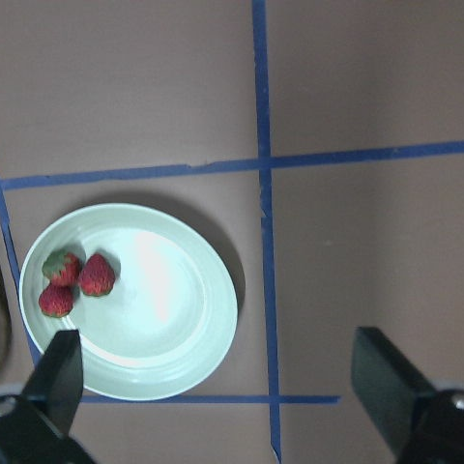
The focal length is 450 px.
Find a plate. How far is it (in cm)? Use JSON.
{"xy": [158, 335], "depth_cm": 43.0}
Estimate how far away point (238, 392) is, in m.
0.448
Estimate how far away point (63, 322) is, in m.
0.436
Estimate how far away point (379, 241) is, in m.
0.377
